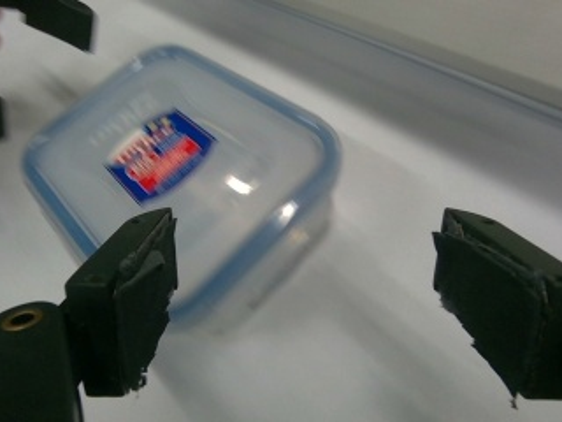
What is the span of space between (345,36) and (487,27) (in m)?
0.079

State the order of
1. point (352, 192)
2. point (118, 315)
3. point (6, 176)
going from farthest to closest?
point (6, 176) > point (352, 192) > point (118, 315)

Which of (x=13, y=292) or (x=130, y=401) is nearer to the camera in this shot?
(x=130, y=401)

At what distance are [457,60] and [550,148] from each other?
0.061 metres

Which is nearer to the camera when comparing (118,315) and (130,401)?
(118,315)

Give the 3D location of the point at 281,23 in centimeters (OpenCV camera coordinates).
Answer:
(0.0, -12.6, 25.7)

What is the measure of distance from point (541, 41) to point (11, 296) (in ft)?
0.942

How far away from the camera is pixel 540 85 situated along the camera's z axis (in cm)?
17.0

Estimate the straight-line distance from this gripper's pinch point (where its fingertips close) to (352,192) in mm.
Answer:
73

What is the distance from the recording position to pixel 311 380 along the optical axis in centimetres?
14.2

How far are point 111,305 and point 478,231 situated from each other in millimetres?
76

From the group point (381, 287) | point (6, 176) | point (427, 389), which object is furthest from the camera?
point (6, 176)

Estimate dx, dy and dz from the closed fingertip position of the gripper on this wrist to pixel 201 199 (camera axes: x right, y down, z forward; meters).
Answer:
(-0.034, -0.010, 0.020)

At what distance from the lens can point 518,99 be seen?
0.181 meters

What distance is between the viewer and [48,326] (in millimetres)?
60

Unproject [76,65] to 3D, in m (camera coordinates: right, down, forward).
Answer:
(-0.155, -0.110, 0.284)

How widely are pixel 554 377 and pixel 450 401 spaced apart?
0.070 meters

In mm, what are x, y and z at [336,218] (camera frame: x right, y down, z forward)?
(25, 4, 174)

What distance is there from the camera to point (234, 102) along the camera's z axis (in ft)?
0.492

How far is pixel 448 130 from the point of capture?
0.185 metres

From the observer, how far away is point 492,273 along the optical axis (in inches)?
3.11

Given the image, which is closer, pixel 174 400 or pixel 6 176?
pixel 174 400

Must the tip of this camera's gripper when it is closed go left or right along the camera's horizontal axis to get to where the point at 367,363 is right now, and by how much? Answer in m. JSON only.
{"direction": "right", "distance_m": 0.025}

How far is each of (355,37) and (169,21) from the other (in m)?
0.147

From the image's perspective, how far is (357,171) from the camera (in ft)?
0.606

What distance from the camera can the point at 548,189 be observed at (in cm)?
16.0

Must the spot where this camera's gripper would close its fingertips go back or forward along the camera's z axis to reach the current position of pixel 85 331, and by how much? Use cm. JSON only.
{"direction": "back", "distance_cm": 4.9}
